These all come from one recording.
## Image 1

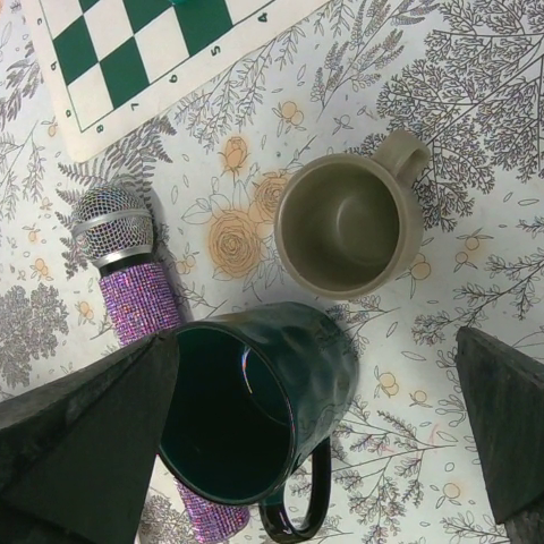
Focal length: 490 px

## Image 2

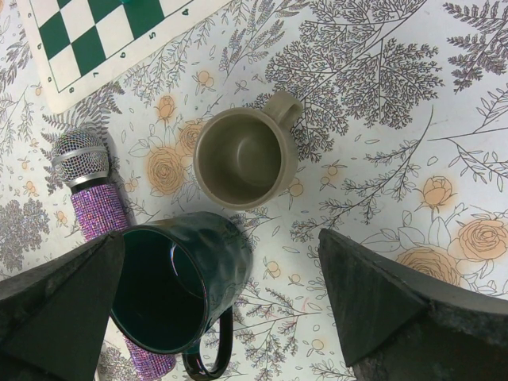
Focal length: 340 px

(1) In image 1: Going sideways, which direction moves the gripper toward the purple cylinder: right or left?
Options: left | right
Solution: left
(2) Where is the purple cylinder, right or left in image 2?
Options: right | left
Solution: left
